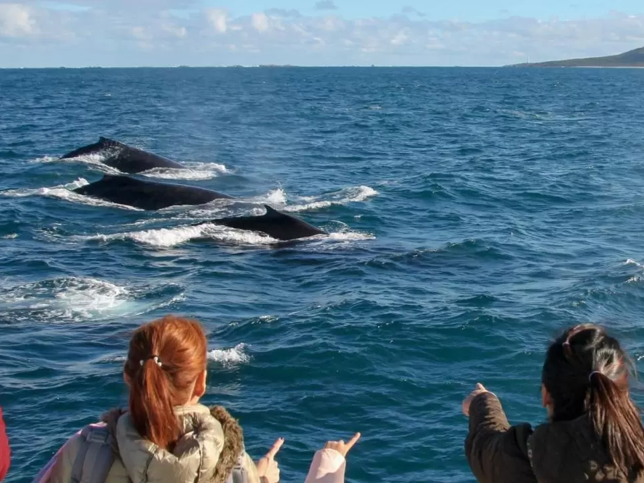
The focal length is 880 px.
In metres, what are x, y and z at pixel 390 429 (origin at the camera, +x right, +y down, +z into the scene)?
(0.86, 2.39, 11.17)

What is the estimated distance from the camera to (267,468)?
4432mm

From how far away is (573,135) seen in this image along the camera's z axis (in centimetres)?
5592

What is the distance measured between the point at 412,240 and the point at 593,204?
30.7ft

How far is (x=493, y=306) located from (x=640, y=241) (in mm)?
8680

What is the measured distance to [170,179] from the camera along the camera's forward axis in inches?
1319

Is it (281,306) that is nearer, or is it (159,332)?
(159,332)

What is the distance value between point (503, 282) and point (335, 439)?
8887 mm

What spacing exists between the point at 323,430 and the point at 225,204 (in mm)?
17284

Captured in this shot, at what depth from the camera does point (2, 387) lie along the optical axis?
12484 millimetres

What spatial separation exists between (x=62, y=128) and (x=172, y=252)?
126 feet

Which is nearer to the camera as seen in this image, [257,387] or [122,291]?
[257,387]

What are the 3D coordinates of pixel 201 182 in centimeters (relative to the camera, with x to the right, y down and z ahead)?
(-459, -226, 3363)

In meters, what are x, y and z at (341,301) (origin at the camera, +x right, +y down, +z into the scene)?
(0.37, 1.16, 17.06)

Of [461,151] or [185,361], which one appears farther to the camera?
[461,151]

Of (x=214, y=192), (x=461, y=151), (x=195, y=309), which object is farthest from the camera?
(x=461, y=151)

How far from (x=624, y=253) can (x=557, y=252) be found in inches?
63.5

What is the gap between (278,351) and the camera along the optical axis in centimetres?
1401

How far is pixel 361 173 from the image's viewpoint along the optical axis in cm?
3818

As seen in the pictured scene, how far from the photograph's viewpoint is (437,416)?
11669 mm

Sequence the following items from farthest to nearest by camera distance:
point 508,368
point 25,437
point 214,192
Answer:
point 214,192, point 508,368, point 25,437

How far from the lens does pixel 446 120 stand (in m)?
69.8

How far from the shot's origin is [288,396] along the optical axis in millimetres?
12191
